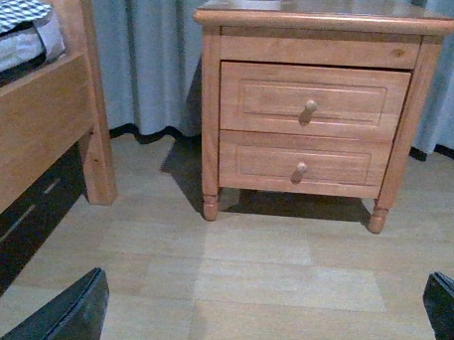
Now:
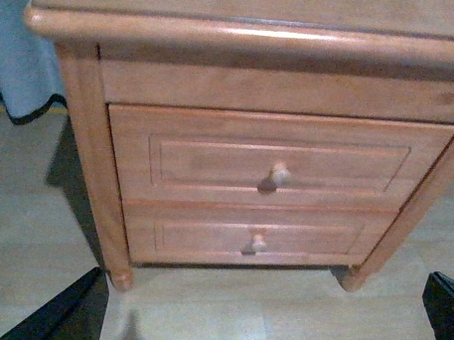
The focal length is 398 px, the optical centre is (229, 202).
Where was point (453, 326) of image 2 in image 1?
on the gripper
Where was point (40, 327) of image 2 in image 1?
on the gripper
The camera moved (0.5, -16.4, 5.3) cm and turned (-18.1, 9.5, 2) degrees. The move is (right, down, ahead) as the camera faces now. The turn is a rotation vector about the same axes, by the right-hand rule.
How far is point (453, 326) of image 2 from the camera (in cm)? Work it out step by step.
Same point in image 1: it moves with the camera, so can't triangulate
Depth ≈ 8.9 cm
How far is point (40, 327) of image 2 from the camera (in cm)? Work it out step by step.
Same point in image 1: it moves with the camera, so can't triangulate
Depth ≈ 7.6 cm
